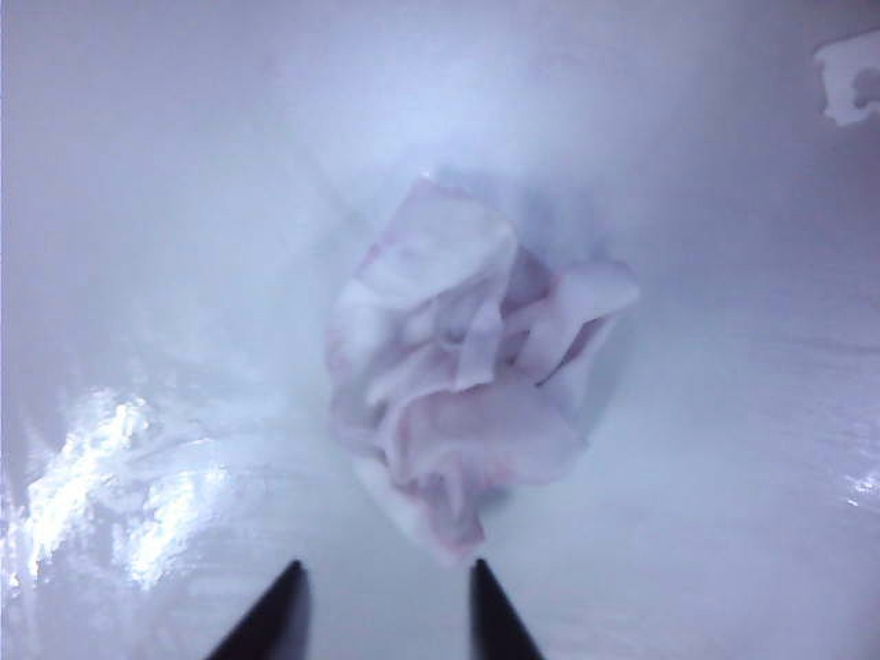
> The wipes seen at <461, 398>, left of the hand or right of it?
Right
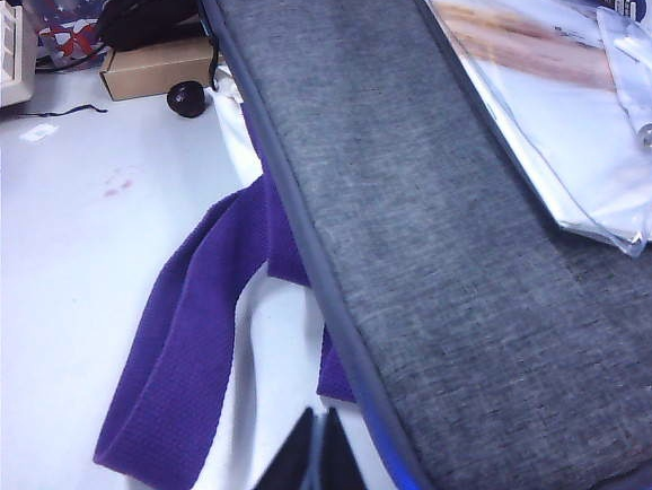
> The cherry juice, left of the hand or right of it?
Left
